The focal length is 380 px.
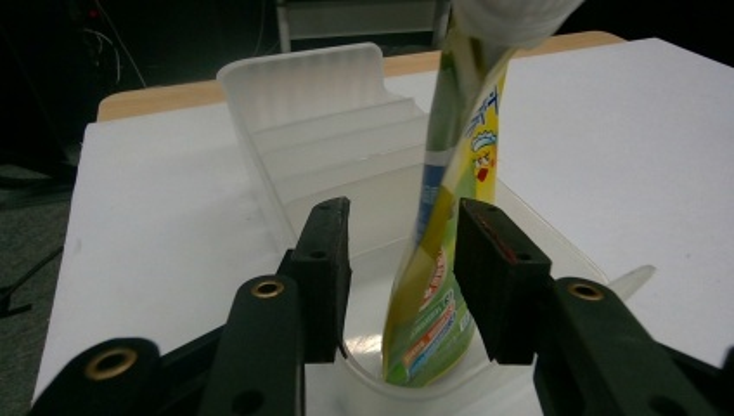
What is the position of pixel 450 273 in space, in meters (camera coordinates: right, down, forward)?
(0.034, 0.026, 0.151)

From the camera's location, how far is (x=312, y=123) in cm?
25.9

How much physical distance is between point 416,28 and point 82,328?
5.878 ft

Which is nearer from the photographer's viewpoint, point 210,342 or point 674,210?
point 210,342

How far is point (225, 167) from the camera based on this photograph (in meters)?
0.315

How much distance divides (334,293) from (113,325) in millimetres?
196

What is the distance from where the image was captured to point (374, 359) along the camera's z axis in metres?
0.201

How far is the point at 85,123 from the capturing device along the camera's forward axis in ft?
4.276

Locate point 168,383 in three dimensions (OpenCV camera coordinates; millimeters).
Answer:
(-32, 28, 60)

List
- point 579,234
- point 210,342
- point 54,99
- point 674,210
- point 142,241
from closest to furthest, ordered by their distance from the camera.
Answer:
point 210,342, point 142,241, point 579,234, point 674,210, point 54,99

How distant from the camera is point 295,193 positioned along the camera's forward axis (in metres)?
0.251

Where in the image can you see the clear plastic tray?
[302,96]

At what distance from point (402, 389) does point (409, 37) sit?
1847 millimetres

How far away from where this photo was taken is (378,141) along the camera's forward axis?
27.0 cm

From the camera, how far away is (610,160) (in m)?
0.348

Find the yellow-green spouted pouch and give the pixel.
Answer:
(442, 260)

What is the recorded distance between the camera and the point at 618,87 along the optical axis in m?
0.461

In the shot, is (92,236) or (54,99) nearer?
(92,236)

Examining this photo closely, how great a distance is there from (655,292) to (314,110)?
26.7 centimetres
